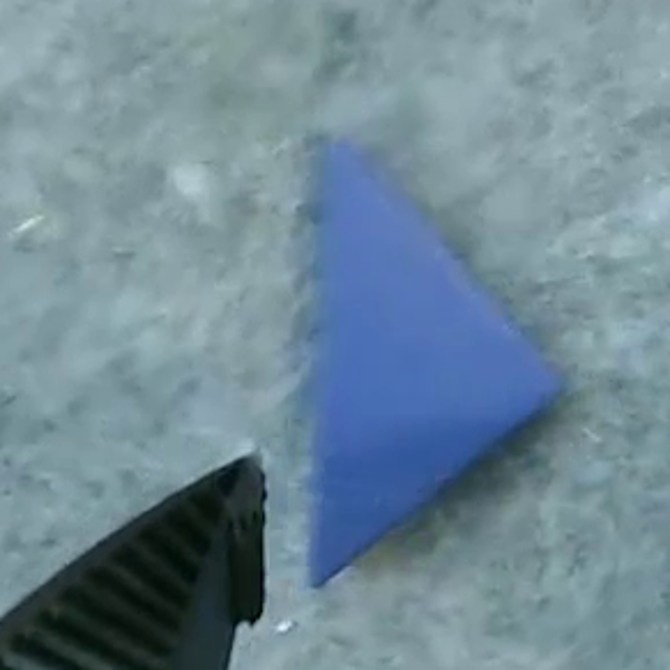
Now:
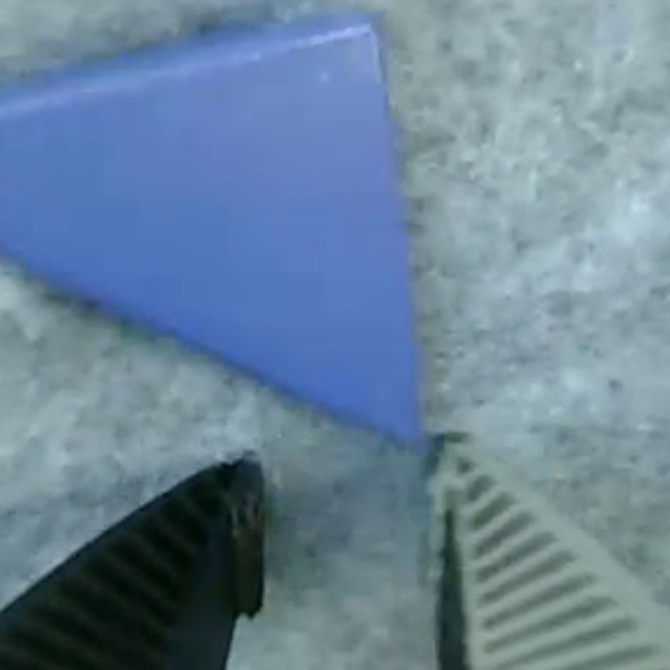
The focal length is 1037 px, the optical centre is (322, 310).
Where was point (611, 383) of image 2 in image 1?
[650, 342]
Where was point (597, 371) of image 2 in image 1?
[637, 330]
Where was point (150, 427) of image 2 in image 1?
[274, 329]
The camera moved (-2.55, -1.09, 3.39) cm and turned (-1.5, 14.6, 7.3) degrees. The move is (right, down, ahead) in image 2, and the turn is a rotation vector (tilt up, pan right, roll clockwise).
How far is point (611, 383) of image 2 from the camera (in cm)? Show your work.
In image 1: (650, 342)
Lens distortion: small
Without the rotation = (650, 342) rotated by (1.5, -14.6, -7.3) degrees = (376, 290)
Disparity in x = 376 - 611 = -235 px
Pixels from centre = 376 - 322 = 54 px
Depth = (focal length · move right - pixels from centre · move ahead) / disparity = (1037 · (-2.55) - 54 · 3.39) / (-235) = (-2644.35 - 183.06) / (-235) = -2827.41 / (-235) = 12.0 cm
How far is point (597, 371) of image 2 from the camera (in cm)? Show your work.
In image 1: (637, 330)
Lens distortion: small
Without the rotation = (637, 330) rotated by (1.5, -14.6, -7.3) degrees = (363, 280)
Disparity in x = 363 - 597 = -234 px
Pixels from centre = 363 - 322 = 41 px
Depth = (focal length · move right - pixels from centre · move ahead) / disparity = (1037 · (-2.55) - 41 · 3.39) / (-234) = (-2644.35 - 138.99) / (-234) = -2783.34 / (-234) = 11.9 cm
